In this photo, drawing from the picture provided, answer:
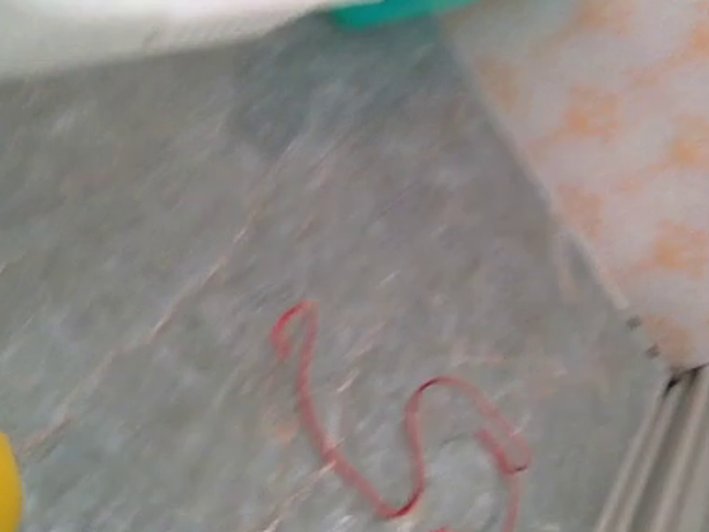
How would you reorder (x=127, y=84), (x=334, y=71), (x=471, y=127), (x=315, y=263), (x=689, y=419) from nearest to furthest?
1. (x=127, y=84)
2. (x=315, y=263)
3. (x=334, y=71)
4. (x=471, y=127)
5. (x=689, y=419)

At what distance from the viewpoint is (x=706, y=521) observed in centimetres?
53.4

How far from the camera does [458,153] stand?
520 mm

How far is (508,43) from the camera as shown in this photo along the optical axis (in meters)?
0.65

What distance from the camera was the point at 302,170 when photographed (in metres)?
0.40

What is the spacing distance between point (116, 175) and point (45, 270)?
0.189 ft

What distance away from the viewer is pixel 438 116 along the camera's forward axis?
523 mm

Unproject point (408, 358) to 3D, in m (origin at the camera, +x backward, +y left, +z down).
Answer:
(-0.397, -0.029, 0.048)

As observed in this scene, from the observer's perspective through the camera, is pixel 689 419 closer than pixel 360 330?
No

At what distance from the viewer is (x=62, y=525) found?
0.826 ft

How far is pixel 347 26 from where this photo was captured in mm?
488

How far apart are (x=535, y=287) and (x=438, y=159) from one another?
4.44 inches

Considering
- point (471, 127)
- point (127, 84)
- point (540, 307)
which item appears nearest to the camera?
point (127, 84)

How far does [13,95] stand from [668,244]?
21.23 inches

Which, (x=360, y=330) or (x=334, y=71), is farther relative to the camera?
(x=334, y=71)

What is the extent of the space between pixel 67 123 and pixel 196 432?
14.2 centimetres

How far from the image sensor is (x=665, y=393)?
60.6 cm

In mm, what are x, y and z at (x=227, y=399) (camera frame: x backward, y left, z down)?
(-313, 53, 55)

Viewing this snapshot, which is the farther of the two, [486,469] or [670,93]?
[670,93]

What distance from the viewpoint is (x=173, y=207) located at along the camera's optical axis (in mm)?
333

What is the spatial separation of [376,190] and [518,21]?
0.30 m

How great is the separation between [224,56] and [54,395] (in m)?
0.21

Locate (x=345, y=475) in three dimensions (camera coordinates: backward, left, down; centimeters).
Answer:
(-33.8, 0.4, 9.3)
